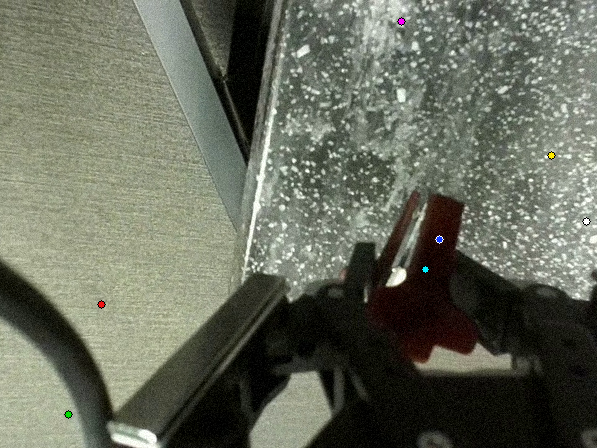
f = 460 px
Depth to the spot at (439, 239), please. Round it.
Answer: 6 in
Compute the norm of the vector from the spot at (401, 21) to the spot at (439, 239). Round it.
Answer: 4 in
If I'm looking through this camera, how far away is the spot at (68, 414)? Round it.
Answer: 52 in
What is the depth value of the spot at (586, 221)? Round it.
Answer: 9 in
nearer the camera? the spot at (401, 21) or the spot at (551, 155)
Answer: the spot at (401, 21)
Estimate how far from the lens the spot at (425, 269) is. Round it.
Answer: 6 in
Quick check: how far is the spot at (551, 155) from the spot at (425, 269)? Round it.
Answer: 4 in
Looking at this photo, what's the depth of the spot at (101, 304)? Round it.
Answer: 46 in
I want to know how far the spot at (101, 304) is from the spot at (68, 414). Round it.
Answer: 16 in
